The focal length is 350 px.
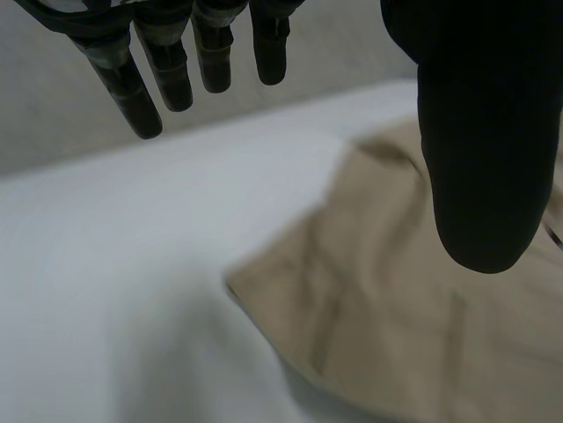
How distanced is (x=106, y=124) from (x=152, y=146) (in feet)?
0.34

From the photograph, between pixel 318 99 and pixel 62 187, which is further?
pixel 318 99

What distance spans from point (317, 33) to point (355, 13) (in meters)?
0.12

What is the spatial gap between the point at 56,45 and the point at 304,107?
0.46m

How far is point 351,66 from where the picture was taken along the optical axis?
33.98 inches

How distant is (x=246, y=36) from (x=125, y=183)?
0.40 meters

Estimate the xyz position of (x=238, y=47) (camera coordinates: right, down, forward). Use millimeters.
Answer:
(-88, -340, 699)

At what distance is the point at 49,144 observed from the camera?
1.973 feet

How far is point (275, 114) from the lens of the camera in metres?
0.71

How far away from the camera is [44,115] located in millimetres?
580

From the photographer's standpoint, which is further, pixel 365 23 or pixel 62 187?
pixel 365 23

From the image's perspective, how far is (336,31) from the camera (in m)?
0.80

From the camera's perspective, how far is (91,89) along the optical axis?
0.60 metres

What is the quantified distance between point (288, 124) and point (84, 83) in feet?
1.19

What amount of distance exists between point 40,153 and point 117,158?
0.14 m

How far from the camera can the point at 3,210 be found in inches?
18.45

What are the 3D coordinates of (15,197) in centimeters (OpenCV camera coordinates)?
(-38.6, -2.4, 49.5)

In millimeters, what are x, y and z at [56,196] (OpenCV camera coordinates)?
(-326, -27, 495)

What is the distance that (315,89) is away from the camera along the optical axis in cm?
83.5

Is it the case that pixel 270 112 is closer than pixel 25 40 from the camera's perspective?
No

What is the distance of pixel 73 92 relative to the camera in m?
0.59
